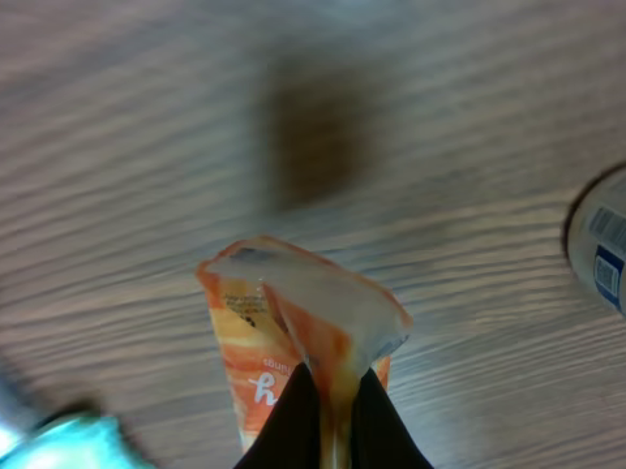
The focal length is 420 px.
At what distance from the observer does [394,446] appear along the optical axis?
60mm

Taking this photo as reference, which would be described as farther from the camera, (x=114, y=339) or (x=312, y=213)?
(x=114, y=339)

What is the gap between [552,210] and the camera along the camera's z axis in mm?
188

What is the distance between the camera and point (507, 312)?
20.9 cm

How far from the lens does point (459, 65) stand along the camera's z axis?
0.166 metres

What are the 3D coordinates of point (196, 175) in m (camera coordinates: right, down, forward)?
(-0.050, -0.026, 0.186)

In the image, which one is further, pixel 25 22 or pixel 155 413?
pixel 155 413

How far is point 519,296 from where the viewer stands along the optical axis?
206 mm

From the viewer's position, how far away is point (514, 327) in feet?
0.699

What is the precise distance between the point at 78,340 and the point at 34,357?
1.01 inches

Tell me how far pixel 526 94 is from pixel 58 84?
0.189 m

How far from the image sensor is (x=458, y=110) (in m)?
0.173

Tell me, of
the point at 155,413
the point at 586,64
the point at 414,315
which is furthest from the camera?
the point at 155,413

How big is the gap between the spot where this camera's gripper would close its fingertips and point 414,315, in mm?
125

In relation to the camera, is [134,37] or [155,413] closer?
[134,37]

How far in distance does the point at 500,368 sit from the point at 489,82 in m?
0.149

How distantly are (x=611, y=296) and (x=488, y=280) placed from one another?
5.3cm

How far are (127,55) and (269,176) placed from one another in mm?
71

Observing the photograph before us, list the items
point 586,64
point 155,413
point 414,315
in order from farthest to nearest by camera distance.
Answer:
point 155,413 → point 414,315 → point 586,64

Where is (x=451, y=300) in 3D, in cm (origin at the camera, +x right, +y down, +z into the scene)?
(7.0, 3.3, 20.7)

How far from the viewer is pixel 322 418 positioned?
0.248 feet

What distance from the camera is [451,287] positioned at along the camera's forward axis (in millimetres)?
205

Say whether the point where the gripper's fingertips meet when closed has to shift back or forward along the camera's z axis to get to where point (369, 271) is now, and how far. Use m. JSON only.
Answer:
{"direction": "forward", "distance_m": 0.108}

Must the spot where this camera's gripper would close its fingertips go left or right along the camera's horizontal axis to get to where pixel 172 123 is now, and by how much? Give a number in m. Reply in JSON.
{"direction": "left", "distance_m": 0.065}

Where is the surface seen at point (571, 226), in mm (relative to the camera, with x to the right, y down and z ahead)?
(120, -4, 186)

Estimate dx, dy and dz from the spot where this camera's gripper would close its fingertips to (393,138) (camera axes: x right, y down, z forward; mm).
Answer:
(27, -75, 84)

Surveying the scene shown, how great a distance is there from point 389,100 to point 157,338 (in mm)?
160
